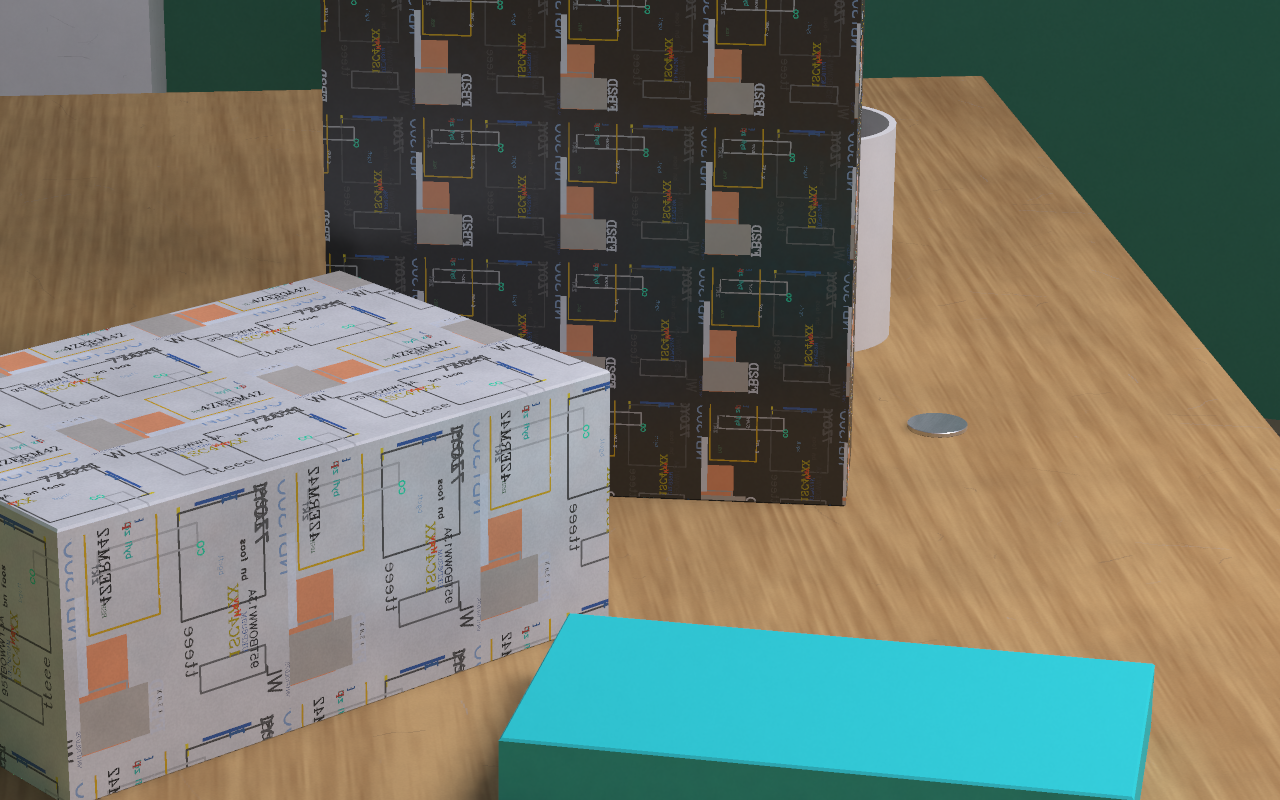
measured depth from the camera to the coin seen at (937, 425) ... 1.43 m
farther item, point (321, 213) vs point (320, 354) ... Point (321, 213)
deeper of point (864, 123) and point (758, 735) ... Point (864, 123)
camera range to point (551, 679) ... 1.14 m
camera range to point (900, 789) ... 1.07 m
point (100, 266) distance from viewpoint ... 1.62 m
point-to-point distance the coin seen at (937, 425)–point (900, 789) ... 0.37 m
